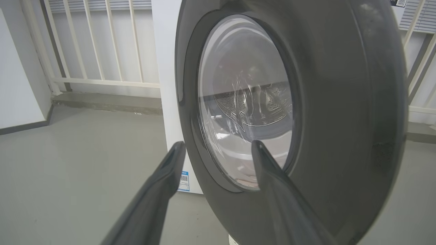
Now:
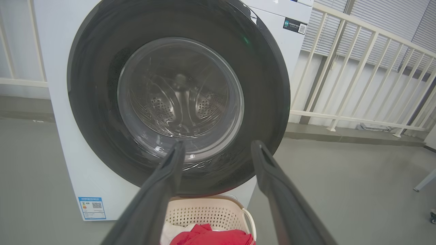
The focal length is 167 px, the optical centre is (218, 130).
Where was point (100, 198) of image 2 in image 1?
[187, 173]
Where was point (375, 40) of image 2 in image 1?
out of view
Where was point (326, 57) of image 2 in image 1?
[432, 35]
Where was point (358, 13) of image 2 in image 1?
out of view
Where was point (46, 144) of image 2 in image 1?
[145, 130]
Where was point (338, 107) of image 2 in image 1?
out of view
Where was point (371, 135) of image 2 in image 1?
out of view
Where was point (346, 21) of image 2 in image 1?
out of view
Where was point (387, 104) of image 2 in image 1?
out of view
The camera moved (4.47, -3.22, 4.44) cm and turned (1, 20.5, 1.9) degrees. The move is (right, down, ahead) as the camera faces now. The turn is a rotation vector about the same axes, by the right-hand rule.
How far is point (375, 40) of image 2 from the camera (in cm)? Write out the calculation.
Match in image 1: out of view, so can't triangulate
Estimated depth ≈ 129.6 cm
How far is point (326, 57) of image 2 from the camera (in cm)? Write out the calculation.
Match in image 1: (432, 35)
Lens distortion: too large to triangulate
Estimated depth ≈ 138.1 cm
